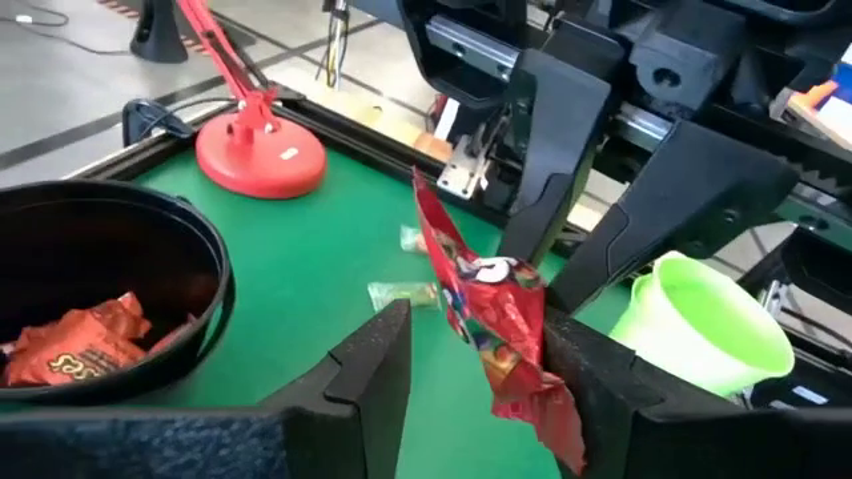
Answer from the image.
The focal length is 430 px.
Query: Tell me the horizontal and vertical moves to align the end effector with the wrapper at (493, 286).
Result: Right 4 mm, up 12 mm
